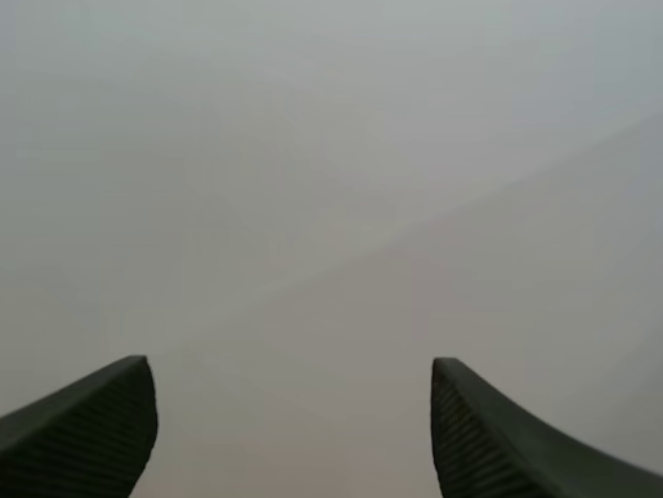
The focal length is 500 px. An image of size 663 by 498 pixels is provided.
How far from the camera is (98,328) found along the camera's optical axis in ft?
1.36

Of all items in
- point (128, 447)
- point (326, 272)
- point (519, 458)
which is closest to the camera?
point (519, 458)

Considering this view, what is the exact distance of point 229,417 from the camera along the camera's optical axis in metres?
0.45

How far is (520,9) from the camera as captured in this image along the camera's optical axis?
30.5 centimetres

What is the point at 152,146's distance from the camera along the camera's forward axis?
34.9 centimetres

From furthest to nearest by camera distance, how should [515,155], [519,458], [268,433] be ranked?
1. [268,433]
2. [515,155]
3. [519,458]

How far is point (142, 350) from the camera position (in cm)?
42.0

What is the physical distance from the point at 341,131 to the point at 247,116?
6.4 centimetres

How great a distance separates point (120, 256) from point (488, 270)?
28.1cm

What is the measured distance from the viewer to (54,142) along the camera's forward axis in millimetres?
351

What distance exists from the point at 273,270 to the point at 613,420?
32.6cm

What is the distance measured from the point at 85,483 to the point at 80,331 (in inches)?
14.36

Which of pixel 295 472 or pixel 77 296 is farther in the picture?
pixel 295 472

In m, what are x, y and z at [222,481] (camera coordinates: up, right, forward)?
(-0.221, -0.103, 0.477)

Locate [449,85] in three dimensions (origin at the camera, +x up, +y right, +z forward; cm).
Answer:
(10.8, 7.8, 32.5)

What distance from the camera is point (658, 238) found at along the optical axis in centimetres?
36.3

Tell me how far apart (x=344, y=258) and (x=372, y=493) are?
0.25 metres

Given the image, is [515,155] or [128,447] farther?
[515,155]

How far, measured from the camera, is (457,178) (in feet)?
1.15

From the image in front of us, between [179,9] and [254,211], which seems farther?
[254,211]

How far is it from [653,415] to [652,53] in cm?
30.7

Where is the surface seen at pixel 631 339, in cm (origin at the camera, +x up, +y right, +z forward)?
(-7.4, 24.6, 39.8)

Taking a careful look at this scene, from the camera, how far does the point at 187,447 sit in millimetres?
462
